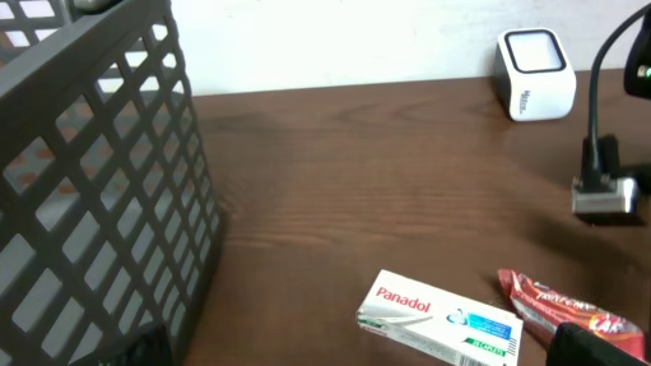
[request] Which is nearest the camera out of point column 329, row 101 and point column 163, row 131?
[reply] point column 163, row 131
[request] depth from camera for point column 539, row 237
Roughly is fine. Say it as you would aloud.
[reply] four hundred seven millimetres
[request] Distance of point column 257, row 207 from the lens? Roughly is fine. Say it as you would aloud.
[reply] four hundred ninety-one millimetres
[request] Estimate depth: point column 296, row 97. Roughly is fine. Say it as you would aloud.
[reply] six hundred eighty-one millimetres
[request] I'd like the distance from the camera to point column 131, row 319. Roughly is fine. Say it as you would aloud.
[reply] two hundred fifty-nine millimetres
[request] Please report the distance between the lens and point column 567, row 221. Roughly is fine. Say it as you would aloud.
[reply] four hundred eighteen millimetres
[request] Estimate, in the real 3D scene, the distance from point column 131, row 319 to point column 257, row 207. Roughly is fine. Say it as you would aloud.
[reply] two hundred forty-two millimetres
